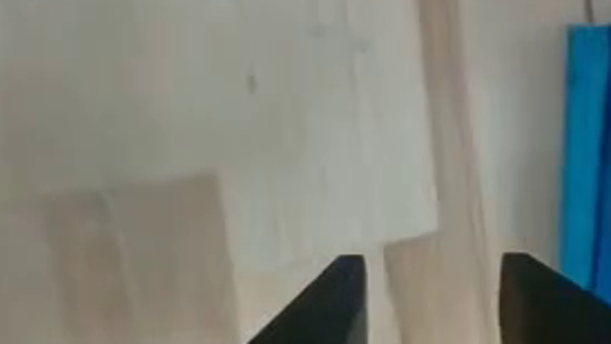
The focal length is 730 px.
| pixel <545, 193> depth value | 15.5 cm |
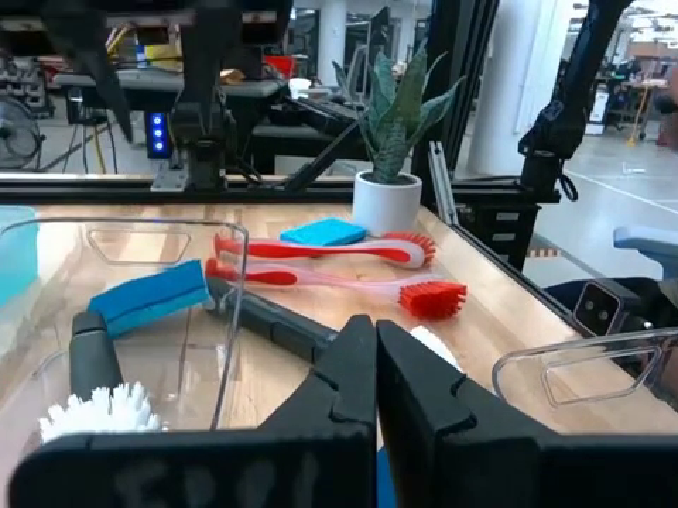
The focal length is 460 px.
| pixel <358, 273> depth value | 55.3 cm |
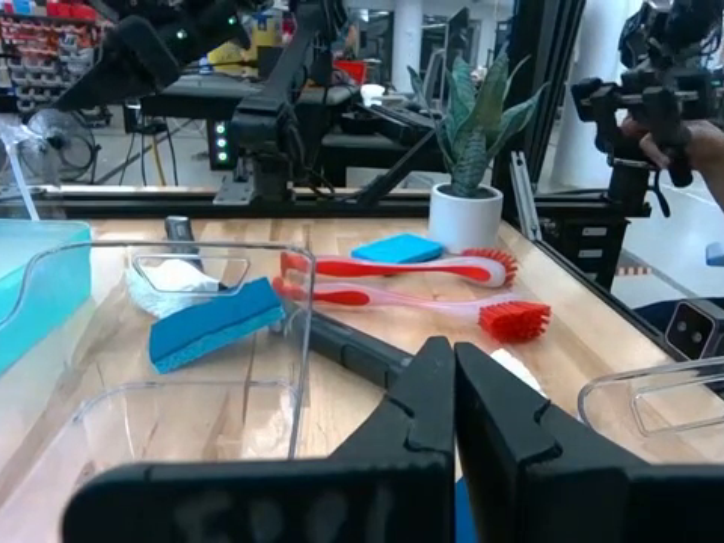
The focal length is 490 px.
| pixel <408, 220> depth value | 79.2 cm |
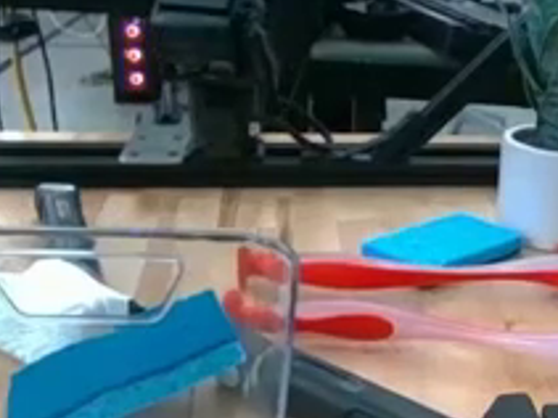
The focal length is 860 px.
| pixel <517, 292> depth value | 56.5 cm |
